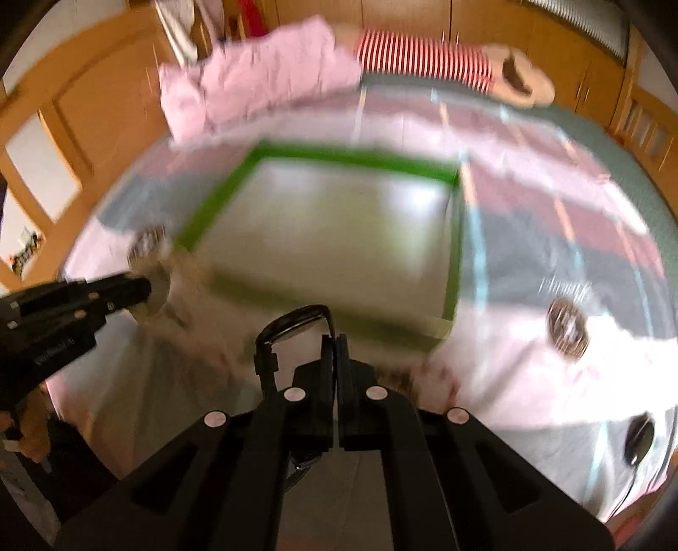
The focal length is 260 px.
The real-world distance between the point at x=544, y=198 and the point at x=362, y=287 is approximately 37.6cm.
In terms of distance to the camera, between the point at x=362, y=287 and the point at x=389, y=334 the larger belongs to the point at x=362, y=287.
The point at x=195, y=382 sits 22.8cm from the camera.
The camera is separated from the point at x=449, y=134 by 44.6cm.
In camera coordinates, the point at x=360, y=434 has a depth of 6.5cm.
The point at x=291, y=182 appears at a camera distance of 37.5cm.
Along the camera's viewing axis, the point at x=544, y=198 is 33.4cm out.
